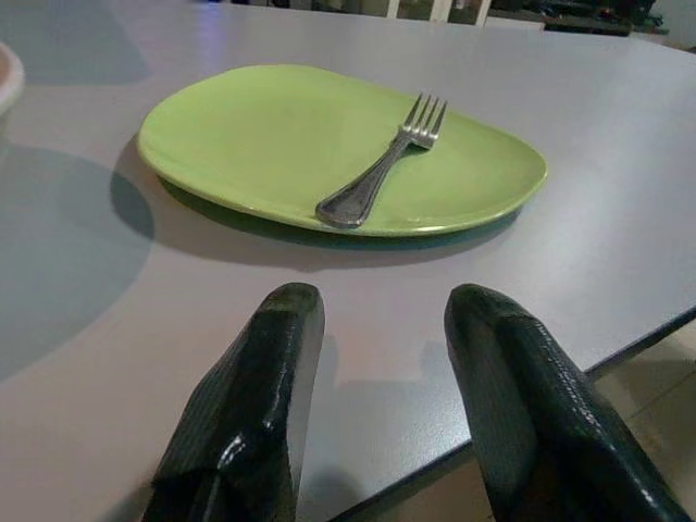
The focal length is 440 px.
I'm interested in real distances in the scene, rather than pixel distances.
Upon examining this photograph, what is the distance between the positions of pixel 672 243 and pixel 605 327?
0.350 feet

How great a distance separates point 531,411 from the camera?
0.206 feet

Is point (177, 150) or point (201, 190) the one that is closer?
point (201, 190)

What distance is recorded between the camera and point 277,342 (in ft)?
0.239

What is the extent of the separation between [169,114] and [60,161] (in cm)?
5.9

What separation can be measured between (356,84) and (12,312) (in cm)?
26.1

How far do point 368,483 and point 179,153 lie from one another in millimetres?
168

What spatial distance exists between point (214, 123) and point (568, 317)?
8.01 inches

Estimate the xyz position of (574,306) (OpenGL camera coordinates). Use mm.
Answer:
(92, -17, -181)

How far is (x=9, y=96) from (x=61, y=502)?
9.2 centimetres

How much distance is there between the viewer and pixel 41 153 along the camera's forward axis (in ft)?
0.664

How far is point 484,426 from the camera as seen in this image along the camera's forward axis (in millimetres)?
79

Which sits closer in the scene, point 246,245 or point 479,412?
point 479,412

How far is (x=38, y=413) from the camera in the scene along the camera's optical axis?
108 millimetres

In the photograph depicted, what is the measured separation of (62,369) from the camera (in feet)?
0.392

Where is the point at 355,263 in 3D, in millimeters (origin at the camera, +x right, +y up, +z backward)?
(1, 0, -176)

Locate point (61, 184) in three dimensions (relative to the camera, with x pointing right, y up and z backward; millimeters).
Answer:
(-125, 35, -188)

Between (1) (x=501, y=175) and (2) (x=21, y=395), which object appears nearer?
(2) (x=21, y=395)

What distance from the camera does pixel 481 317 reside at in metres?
0.083

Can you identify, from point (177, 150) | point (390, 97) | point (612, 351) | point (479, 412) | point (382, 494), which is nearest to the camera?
point (479, 412)

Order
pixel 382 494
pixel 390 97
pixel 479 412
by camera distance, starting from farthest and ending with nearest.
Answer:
pixel 390 97 > pixel 382 494 > pixel 479 412

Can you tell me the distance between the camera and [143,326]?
0.135 meters

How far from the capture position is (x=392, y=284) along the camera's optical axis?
171 millimetres
